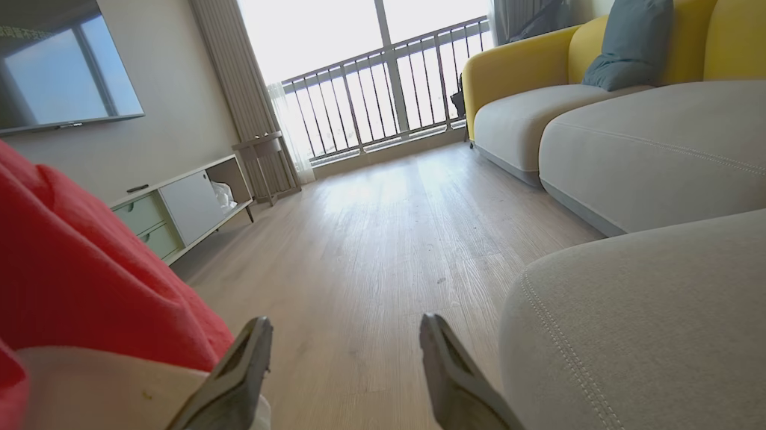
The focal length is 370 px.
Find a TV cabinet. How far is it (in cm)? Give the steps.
Location: (178, 212)
Edges: (172, 179), (203, 239)
Size in the image = √((203 − 172)² + (239 − 179)²) = 68 px
Actual size ≈ 33.8 cm
Distance = focal length × actual size / size in the image = 370 × 33.8 / 68 = 183.9 cm
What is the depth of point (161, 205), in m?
1.76
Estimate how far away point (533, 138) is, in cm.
149.4
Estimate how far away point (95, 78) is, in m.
1.91
